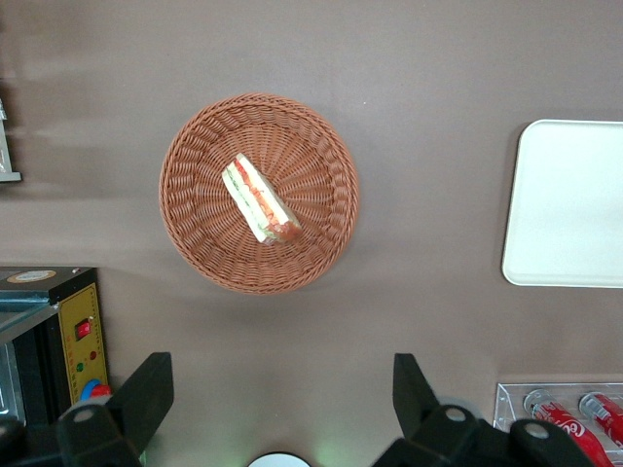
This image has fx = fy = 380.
> the depth at the basket at (326, 156)? Report lengths in cm.
~56.5 cm
> Point (524, 329) and the basket at (326, 156): distance? Report lengths in cm.
~45.5 cm
> How much farther from the viewer is point (382, 404) than point (31, 64)? Report lengths in cm.
~11.7 cm
> Which is closer to the camera if you compare point (228, 25) and point (524, 329)?
Point (228, 25)
> Is the sandwich at (258, 198) less than 35 cm away from where the picture was taken?
No
> I'm wondering how far point (31, 64) is from the sandwich at (258, 198). Report lengths in cm.
~41.1 cm
> What is the distance between point (388, 51) and point (388, 49), measured point to point? Report lengths in cm.
~0.3 cm
